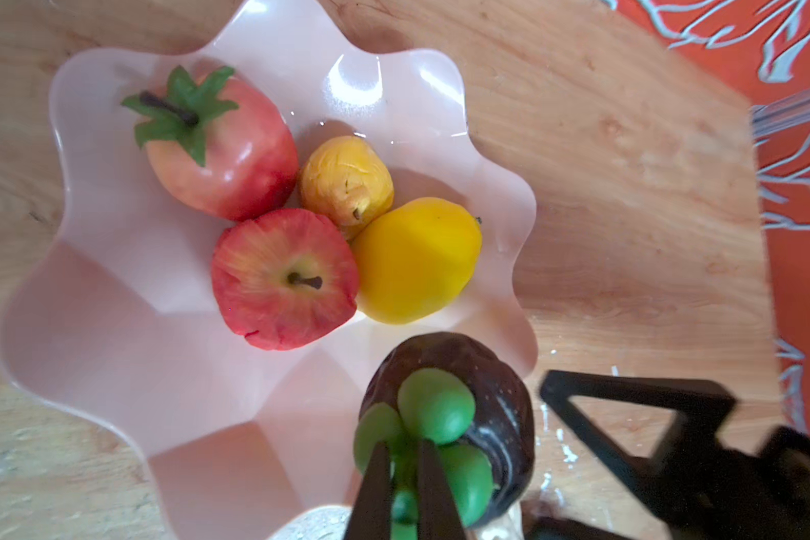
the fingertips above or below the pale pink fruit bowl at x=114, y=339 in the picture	below
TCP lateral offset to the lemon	right 0.3 inches
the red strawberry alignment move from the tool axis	left 2.7 inches; up 2.4 inches
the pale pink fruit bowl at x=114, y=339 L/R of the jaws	left
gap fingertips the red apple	3.4 inches
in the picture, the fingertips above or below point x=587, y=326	below
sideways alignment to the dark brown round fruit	right 1.2 inches
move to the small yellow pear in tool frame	left 1.1 inches; up 1.7 inches; forward 4.7 inches
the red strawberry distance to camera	5.6 inches
